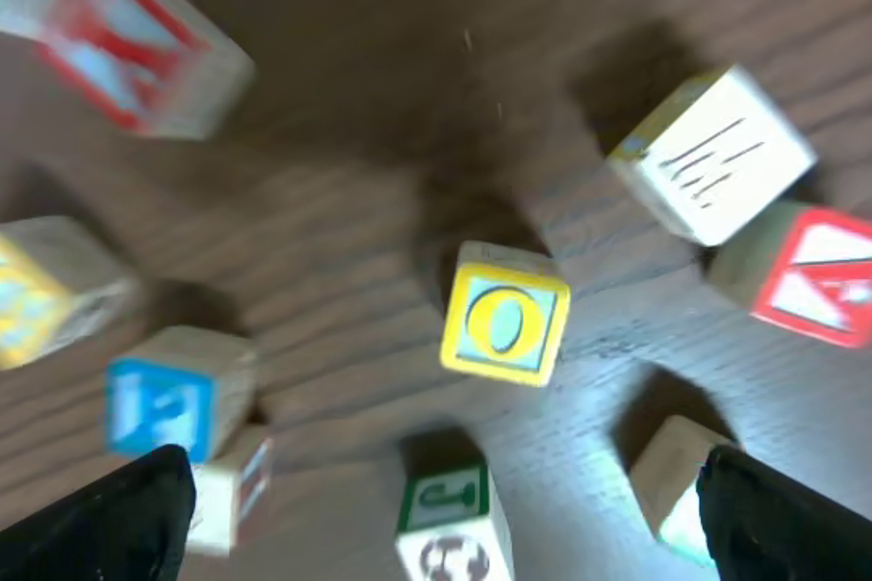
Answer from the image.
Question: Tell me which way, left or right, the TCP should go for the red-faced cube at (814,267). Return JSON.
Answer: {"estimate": "right"}

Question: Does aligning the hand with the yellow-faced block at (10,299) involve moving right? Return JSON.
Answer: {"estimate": false}

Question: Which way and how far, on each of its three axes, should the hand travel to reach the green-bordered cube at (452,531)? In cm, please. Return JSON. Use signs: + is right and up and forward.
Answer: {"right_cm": 0.5, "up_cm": -6.0, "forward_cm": 3.7}

